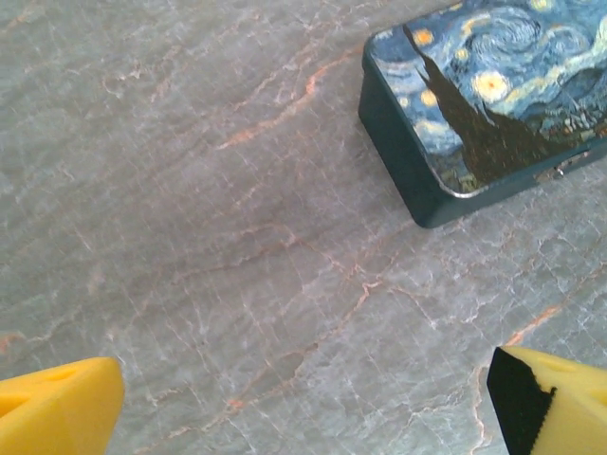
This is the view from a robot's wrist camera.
the box at pixel (x=484, y=104) from gripper fingertips (mm):
210
